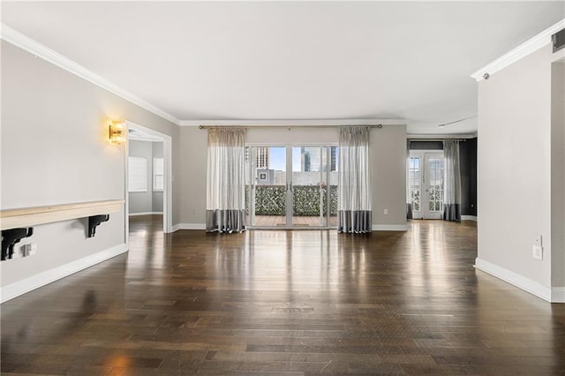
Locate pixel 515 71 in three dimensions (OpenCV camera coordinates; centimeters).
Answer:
(254, -128, 314)

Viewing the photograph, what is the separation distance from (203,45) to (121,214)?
298 cm

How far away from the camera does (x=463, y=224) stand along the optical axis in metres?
7.82

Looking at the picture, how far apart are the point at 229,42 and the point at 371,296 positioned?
113 inches

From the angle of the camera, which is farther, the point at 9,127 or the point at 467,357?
the point at 9,127

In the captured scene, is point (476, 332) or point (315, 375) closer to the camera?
point (315, 375)

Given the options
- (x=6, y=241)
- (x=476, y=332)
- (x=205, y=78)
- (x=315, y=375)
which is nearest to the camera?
(x=315, y=375)

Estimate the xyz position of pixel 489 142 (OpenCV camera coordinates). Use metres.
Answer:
(2.54, -0.56, 3.53)

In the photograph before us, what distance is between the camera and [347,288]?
3.01 metres

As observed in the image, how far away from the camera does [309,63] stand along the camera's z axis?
134 inches

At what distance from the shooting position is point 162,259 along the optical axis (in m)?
4.11

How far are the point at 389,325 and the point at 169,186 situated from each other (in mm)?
5377

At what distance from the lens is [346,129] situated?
651 cm

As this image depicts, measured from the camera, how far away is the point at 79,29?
8.68 feet

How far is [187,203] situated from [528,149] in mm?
6204

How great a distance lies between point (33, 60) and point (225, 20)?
212cm

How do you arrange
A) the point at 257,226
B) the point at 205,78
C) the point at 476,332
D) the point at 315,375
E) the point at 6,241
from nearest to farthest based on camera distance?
the point at 315,375
the point at 476,332
the point at 6,241
the point at 205,78
the point at 257,226

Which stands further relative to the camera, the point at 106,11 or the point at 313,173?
the point at 313,173

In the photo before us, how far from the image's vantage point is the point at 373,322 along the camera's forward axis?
7.41 feet

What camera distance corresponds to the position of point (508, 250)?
3.23 meters

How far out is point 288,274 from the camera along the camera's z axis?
343 cm

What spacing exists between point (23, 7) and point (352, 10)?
265 centimetres

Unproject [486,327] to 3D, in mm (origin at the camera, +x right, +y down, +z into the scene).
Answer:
(1556, 1059, 2193)
